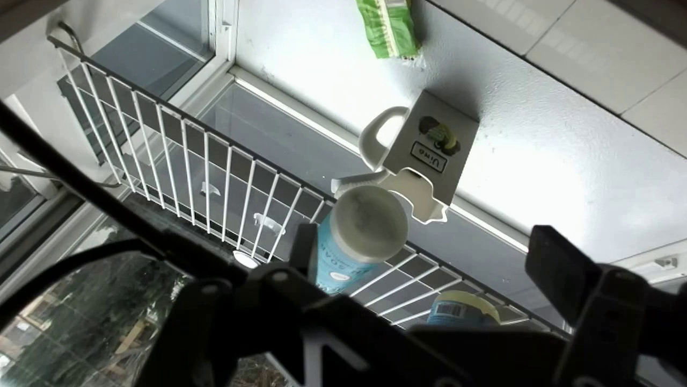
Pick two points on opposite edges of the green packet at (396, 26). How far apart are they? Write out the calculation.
Physical size ≈ 7.5 cm
Opposite edges: (366, 33), (413, 23)
Size in the image = sqrt((413 - 366)^2 + (33 - 23)^2) = 48 px
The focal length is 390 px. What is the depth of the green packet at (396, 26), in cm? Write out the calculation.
Depth = focal length * physical size / size in the image = 390 * 7.5 / 48 = 60.9 cm
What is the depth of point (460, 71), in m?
0.601
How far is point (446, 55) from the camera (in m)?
0.591
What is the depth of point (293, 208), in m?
0.420
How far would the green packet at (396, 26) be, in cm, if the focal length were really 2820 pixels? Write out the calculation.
Depth = focal length * physical size / size in the image = 2820 * 7.5 / 48 = 440.6 cm
